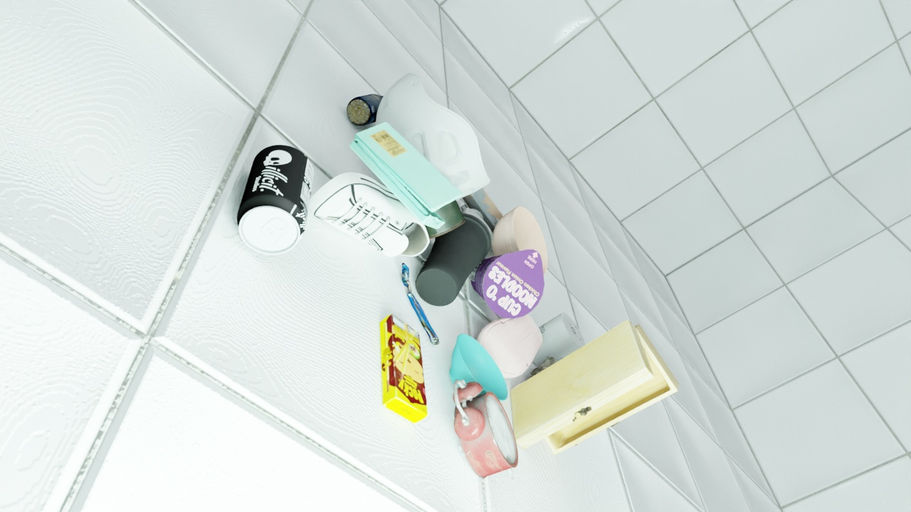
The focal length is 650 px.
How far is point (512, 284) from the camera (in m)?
1.179
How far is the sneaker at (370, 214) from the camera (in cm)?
98.9
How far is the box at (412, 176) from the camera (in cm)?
100.4
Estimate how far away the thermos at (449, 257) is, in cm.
115.5
